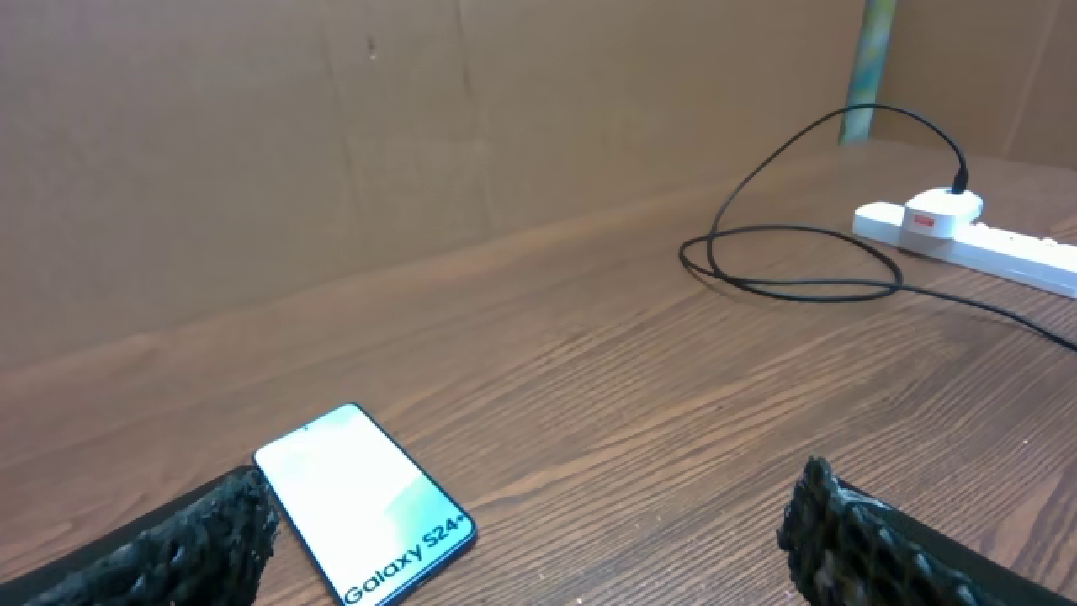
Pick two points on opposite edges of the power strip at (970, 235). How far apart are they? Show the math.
Actual size ≈ 6.3 cm
Endpoints: (962, 264), (980, 203)
Size in the image = √((980 − 962)² + (264 − 203)²) = 64 px
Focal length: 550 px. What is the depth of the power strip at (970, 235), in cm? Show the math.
Depth = focal length × actual size / size in the image = 550 × 6.3 / 64 = 54.1 cm
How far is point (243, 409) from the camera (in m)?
0.408
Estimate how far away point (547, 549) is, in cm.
28.9
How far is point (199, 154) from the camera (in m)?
0.491
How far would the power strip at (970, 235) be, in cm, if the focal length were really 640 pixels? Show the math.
Depth = focal length × actual size / size in the image = 640 × 6.3 / 64 = 63.0 cm
